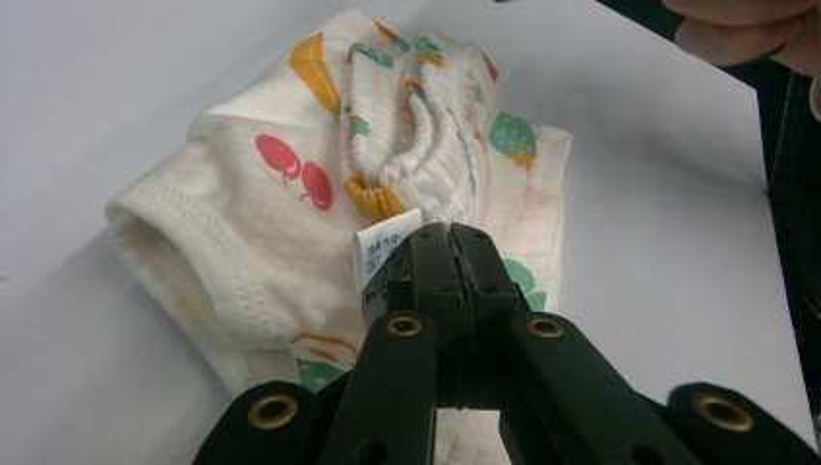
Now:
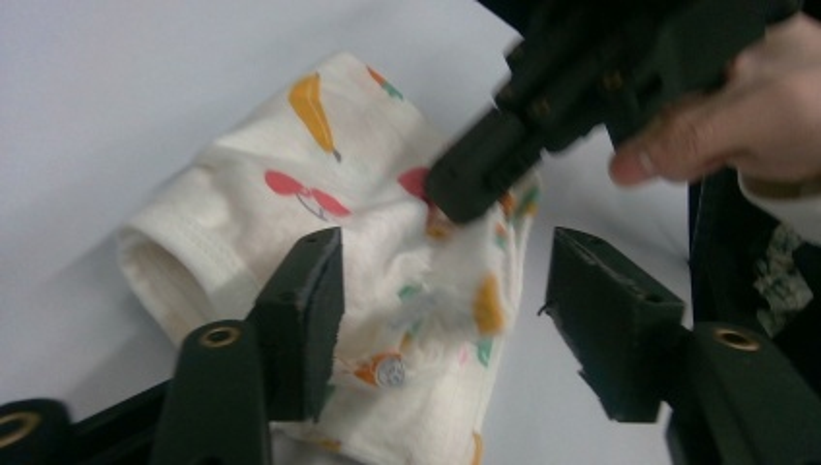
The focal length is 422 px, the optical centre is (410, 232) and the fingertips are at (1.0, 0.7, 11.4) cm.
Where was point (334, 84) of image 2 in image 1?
[338, 42]
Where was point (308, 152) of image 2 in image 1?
[311, 114]
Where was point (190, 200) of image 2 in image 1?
[177, 170]
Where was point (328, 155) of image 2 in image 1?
[334, 117]
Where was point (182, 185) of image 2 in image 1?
[171, 157]
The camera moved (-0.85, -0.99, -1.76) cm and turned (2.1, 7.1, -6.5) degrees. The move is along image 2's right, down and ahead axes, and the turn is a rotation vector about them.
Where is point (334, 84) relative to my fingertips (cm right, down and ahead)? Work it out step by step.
In image 1: (338, 42)
Lens distortion: small
Corrected for the turn = (338, 42) rotated by (-2.1, -7.1, 6.5) degrees = (306, 46)
Shift in y = 46 - 84 = -38 px
Pixels from centre = 46 - 232 = -186 px
Depth = (focal length × move down - pixels from centre × move ahead) / shift = (422 × (-0.99) - (-186) × (-1.76)) / (-38) = (-417.78 - 327.36) / (-38) = -745.14 / (-38) = 19.6 cm
Right of the camera = (x - centre x) × depth / focal length = (334 - 410) × 19.6 / 422 = -3.5 cm
Down from the camera = (y - centre y) × depth / focal length = (84 - 232) × 19.6 / 422 = -6.9 cm
Offset = (right, down, depth) - fingertips = (-3.5, -6.9, 19.6) - (1.0, 0.7, 11.4) = (-4.5, -7.6, 8.2) cm
Would closing now pinch that exact spot? no
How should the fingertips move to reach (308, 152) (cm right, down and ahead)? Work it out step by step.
In image 1: (311, 114)
Lens distortion: small
Corrected for the turn = (311, 114) rotated by (-2.1, -7.1, 6.5) degrees = (269, 113)
Shift in x = 269 - 308 = -39 px
Pixels from centre = 269 - 410 = -141 px
Depth = (focal length × move right - pixels from centre × move ahead) / shift = (422 × (-0.85) - (-141) × (-1.76)) / (-39) = (-358.7 - 248.16) / (-39) = -606.86 / (-39) = 15.6 cm
Right of the camera = (x - centre x) × depth / focal length = (308 - 410) × 15.6 / 422 = -3.8 cm
Down from the camera = (y - centre y) × depth / focal length = (152 - 232) × 15.6 / 422 = -3.0 cm
Offset = (right, down, depth) - fingertips = (-3.8, -3.0, 15.6) - (1.0, 0.7, 11.4) = (-4.8, -3.7, 4.2) cm
Would closing now pinch that exact spot? no
